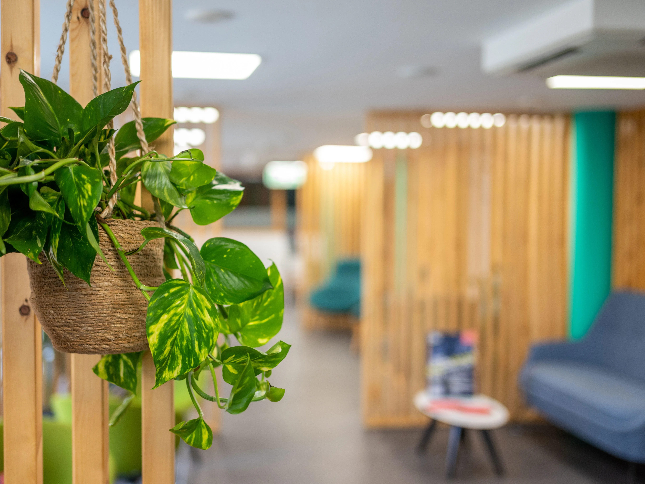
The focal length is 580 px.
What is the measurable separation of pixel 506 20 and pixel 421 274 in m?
2.63

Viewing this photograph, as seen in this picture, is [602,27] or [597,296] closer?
[602,27]

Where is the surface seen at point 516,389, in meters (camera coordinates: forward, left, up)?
(5.11, -1.70, -1.29)

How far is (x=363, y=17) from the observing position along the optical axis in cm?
265

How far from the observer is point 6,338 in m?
1.24

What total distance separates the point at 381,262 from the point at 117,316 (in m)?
4.10

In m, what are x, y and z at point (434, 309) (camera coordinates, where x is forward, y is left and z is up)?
(5.04, -0.97, -0.58)

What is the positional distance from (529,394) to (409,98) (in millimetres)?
2514

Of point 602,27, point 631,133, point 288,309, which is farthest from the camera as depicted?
point 288,309

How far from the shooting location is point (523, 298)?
16.8 feet

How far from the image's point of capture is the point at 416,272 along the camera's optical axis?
197 inches

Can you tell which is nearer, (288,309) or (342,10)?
(342,10)

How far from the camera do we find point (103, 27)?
1.07 meters

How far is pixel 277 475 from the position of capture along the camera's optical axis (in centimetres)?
392

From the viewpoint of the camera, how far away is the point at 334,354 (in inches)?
301

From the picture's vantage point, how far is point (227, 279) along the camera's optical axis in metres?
1.02

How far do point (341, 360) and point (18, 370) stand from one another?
20.6 ft

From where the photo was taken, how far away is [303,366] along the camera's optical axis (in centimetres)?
699

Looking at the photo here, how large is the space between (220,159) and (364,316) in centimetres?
197

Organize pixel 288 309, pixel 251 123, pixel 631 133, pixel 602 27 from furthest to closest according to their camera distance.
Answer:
pixel 288 309 > pixel 251 123 > pixel 631 133 > pixel 602 27

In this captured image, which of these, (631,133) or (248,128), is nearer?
(631,133)

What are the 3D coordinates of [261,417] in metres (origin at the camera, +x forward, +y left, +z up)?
(5.12, 0.55, -1.57)

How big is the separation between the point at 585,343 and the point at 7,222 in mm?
4887
